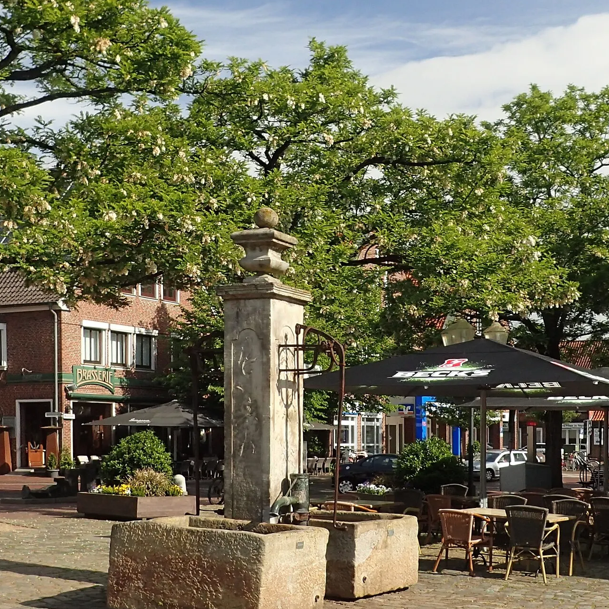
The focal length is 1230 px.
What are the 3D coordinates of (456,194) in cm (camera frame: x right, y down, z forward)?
(372, -270, 3004)

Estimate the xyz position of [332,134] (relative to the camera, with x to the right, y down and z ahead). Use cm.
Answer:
(68, -407, 2920)

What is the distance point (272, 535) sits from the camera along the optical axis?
415 inches

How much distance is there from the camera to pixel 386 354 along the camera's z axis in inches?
1208

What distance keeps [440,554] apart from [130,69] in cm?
957

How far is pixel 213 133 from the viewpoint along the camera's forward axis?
27840 millimetres

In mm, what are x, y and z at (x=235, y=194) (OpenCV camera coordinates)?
(-1471, -2337, 26008)

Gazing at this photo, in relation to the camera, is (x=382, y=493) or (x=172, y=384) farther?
(x=172, y=384)

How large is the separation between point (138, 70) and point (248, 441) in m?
9.77

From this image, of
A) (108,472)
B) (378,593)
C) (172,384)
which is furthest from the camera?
(172,384)

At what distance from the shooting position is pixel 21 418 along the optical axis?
45434 millimetres

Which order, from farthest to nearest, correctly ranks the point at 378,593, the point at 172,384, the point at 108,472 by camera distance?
1. the point at 172,384
2. the point at 108,472
3. the point at 378,593

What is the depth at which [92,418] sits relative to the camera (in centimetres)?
4660

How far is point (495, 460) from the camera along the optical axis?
42.9 meters

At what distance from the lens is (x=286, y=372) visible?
1261 cm

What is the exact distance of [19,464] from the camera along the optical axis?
44791mm

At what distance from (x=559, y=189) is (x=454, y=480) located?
635 inches

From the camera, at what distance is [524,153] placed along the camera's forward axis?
3511 centimetres

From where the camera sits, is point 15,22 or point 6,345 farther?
point 6,345

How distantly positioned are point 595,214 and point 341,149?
9.68 metres

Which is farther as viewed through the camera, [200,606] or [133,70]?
[133,70]

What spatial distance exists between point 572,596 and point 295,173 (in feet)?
57.8

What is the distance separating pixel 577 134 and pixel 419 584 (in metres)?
26.4
